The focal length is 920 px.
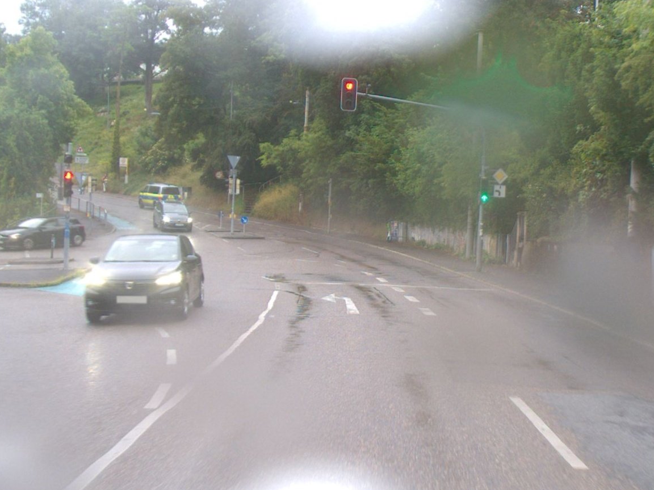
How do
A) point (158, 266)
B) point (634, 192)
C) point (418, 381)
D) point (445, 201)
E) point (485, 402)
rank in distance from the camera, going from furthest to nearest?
point (445, 201) > point (634, 192) > point (158, 266) > point (418, 381) > point (485, 402)

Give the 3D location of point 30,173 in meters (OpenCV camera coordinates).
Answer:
(-17.95, -4.14, 57.38)

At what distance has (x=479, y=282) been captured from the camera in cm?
2983

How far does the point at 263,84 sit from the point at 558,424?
2914 inches

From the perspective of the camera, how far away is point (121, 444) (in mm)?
7258

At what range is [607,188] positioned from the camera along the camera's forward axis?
25195 mm

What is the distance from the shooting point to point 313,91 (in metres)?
61.1

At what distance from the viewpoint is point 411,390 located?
31.9 feet

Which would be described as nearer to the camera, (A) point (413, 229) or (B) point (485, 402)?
(B) point (485, 402)

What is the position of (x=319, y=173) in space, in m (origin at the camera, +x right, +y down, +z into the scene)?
(-0.45, -4.38, 59.52)

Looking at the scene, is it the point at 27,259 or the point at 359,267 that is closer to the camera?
the point at 359,267

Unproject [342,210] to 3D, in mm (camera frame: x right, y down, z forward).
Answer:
(1048, -2169, 61018)

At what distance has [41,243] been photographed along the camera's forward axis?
4343 centimetres

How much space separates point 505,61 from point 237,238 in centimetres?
1912

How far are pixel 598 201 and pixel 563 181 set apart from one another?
4781 mm

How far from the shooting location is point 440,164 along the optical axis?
137 feet

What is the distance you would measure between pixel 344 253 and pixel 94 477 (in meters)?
38.9

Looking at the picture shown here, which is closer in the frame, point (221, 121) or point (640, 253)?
point (640, 253)

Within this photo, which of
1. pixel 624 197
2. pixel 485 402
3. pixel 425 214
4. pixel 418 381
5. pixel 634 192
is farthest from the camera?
pixel 425 214

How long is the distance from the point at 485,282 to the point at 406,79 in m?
26.0

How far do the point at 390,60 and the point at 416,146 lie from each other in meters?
10.5

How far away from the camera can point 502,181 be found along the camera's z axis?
32.2 meters

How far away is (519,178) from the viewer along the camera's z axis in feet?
108
